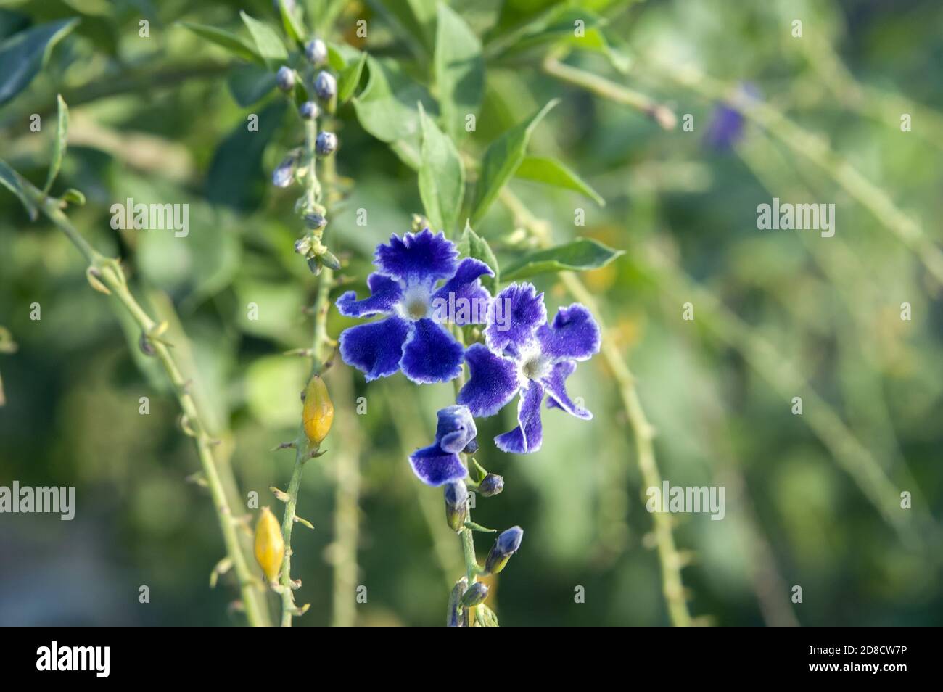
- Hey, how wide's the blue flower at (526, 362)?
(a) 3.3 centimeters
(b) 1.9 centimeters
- (b) 1.9 centimeters
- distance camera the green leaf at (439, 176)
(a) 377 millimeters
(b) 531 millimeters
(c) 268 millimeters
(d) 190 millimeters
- (d) 190 millimeters
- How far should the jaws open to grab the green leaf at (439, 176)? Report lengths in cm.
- 0.6 centimeters
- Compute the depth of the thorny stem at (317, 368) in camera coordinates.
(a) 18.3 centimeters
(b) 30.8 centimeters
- (a) 18.3 centimeters
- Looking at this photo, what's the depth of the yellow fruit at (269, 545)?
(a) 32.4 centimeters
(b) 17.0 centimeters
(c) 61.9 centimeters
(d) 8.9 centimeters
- (b) 17.0 centimeters
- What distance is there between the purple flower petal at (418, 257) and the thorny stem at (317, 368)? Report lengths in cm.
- 2.0 centimeters
